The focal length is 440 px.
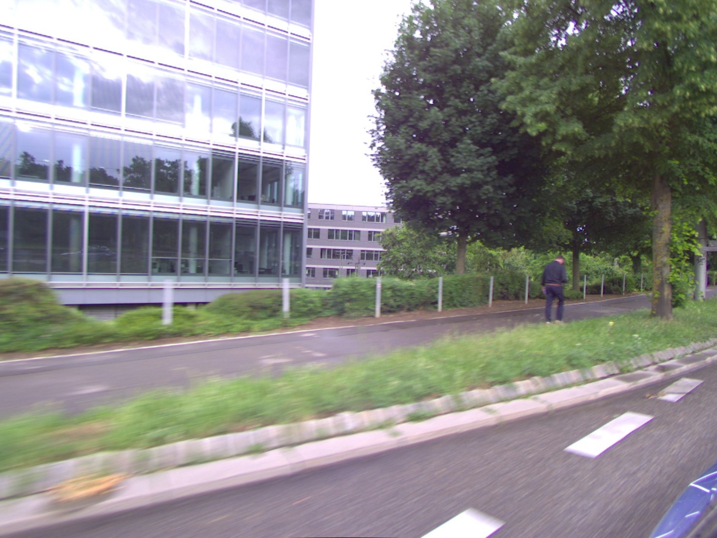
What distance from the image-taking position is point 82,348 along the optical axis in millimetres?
6664

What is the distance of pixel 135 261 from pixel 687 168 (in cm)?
2220

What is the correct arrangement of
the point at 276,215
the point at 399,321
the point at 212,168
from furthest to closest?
the point at 212,168 → the point at 276,215 → the point at 399,321

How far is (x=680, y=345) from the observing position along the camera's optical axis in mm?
7700

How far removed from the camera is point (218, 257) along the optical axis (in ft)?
79.5

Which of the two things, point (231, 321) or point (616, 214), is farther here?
point (616, 214)

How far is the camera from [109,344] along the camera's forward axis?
6.96 metres

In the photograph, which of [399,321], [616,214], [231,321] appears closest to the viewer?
[231,321]

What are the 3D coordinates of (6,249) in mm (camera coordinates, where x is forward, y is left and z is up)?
(19363, 15642, 843)

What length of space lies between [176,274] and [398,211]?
523 inches

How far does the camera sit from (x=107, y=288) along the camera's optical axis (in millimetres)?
21483

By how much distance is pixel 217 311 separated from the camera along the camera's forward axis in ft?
32.6

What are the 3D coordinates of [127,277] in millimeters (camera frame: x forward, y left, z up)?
(22038, 11583, -390)

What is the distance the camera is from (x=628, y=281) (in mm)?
23077

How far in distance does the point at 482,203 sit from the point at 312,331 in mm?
7776

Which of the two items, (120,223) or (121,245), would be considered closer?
(121,245)

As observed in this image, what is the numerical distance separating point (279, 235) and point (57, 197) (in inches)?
437

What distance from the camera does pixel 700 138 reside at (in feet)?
33.2

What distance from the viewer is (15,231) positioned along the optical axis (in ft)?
63.9

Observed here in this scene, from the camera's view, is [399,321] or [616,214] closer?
[399,321]

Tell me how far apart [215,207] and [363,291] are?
1603cm

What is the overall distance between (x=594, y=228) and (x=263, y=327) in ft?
59.2

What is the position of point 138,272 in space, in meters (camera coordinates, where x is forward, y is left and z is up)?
(22.10, 11.09, -0.16)
